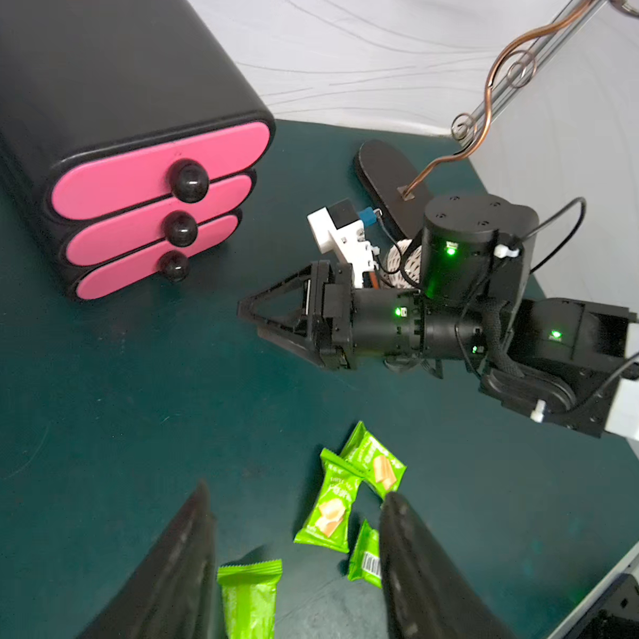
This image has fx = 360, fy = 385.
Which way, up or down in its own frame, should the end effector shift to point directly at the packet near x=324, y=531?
down
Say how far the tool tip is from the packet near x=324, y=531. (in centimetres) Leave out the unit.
28.7
